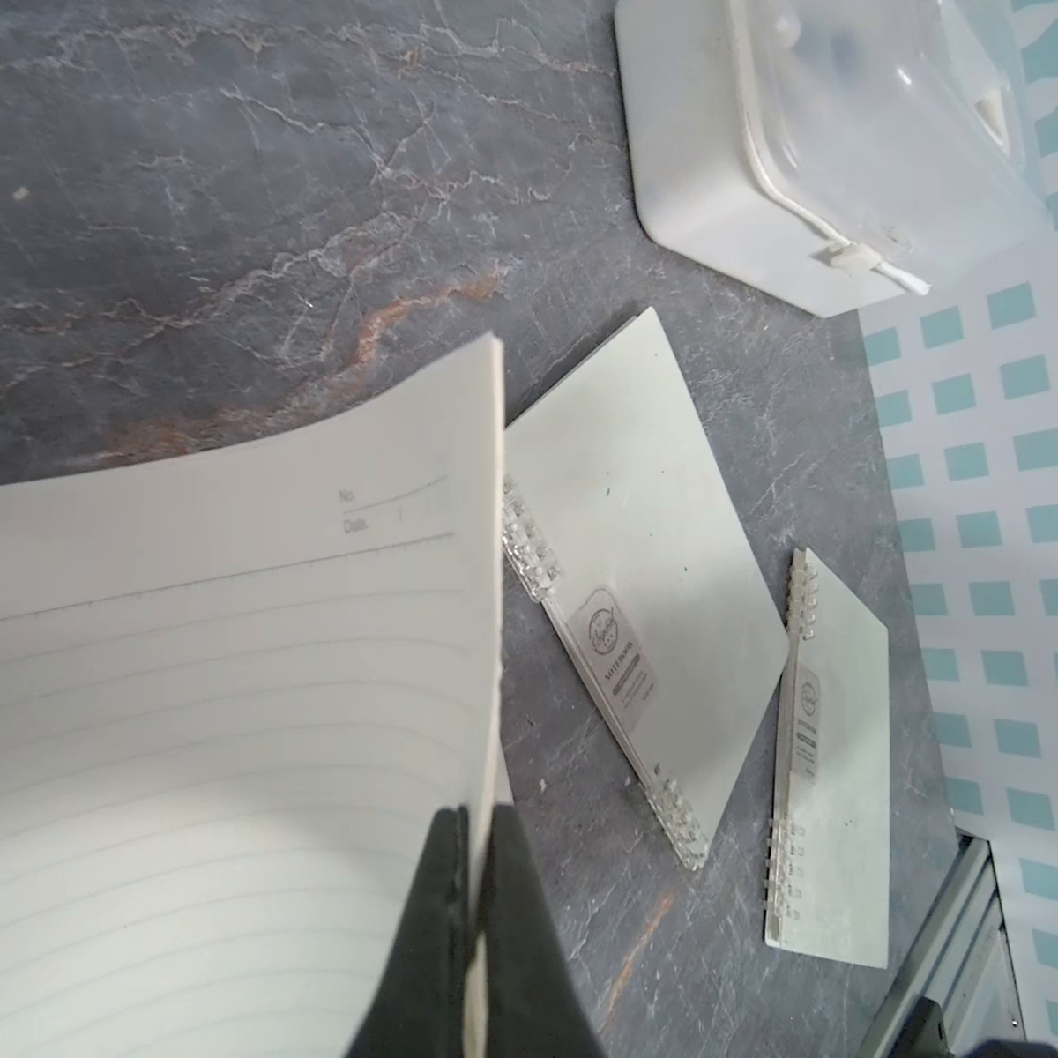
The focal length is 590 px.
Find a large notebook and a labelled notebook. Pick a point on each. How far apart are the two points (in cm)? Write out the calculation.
Large notebook: pixel (76, 733), depth ≈ 14.3 cm
Labelled notebook: pixel (622, 534), depth ≈ 27.2 cm
Difference in the image plane ≈ 17.1 cm
Depth difference = 27.2 - 14.3 = 12.9 cm
Straight-line distance = √(difference in the image plane² + depth difference²) = √(17.1² + 12.9²) = 21.4 cm
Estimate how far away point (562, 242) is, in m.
0.28
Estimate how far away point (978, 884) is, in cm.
52.3
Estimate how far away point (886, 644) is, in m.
0.45
